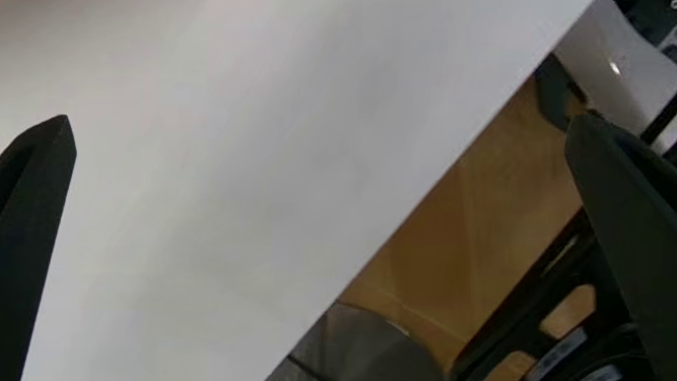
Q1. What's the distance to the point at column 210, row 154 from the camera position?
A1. 0.289 metres

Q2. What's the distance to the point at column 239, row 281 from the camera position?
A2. 0.321 metres

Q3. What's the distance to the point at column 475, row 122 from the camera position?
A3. 0.288 metres

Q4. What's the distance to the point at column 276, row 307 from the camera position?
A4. 0.329 metres

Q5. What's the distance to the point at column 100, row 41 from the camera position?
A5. 0.263 metres

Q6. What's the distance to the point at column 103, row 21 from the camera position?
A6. 0.260 metres

